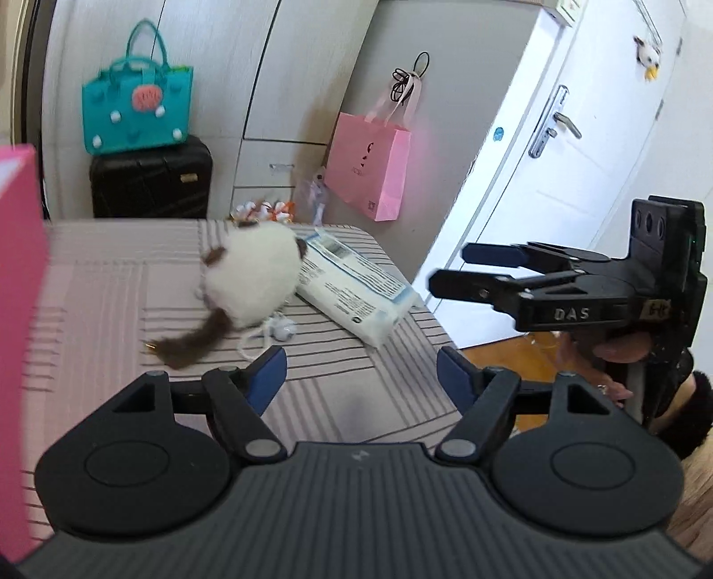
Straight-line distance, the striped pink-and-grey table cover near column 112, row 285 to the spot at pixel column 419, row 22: 105.2 centimeters.
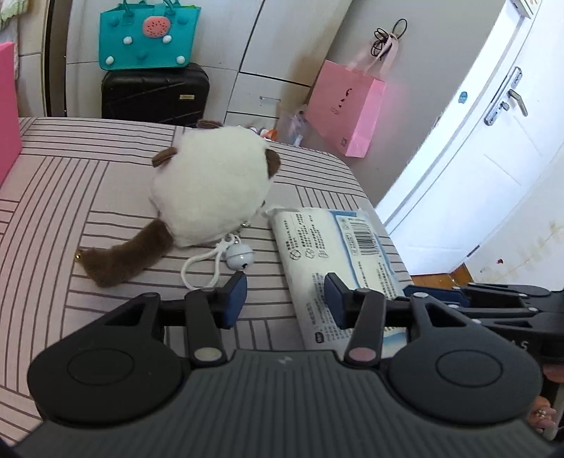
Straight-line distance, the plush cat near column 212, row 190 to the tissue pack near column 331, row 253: 9.7 centimeters.
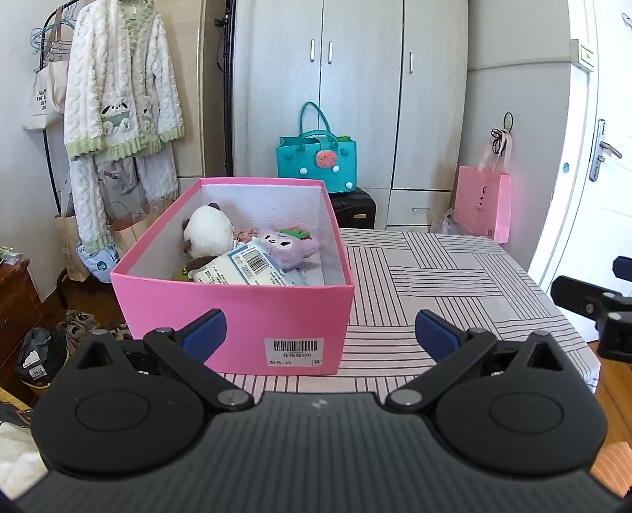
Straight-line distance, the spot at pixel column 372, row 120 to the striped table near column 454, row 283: 96.1 centimeters.
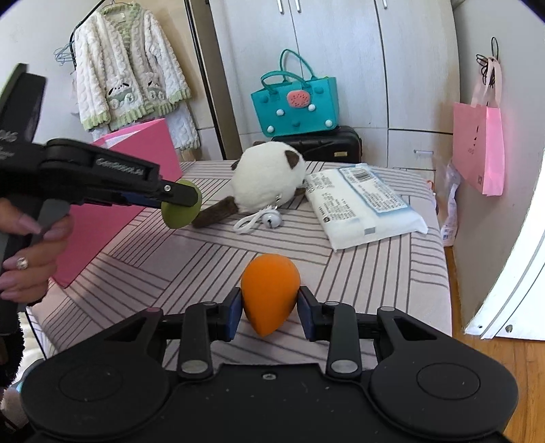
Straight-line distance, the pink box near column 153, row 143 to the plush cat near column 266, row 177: 22.0 centimeters.
